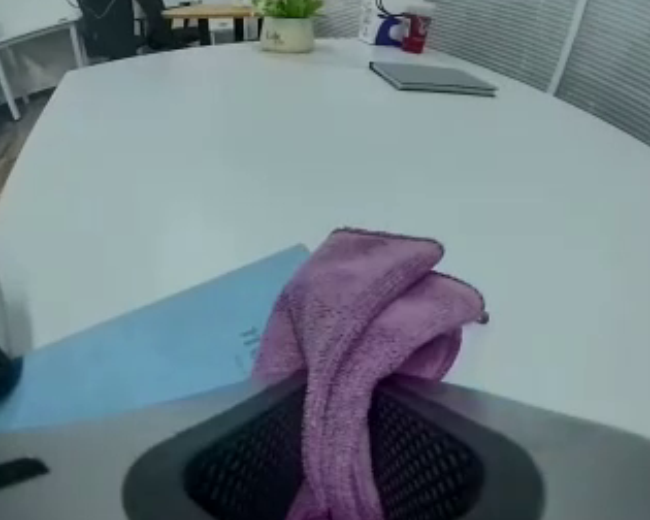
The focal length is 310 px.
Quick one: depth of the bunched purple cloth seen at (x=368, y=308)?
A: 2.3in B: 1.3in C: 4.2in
C

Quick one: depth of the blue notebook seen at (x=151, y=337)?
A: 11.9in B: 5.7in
B

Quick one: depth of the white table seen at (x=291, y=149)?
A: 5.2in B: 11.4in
B

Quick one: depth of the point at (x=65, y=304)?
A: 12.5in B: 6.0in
B

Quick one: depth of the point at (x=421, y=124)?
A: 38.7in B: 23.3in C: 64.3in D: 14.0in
D

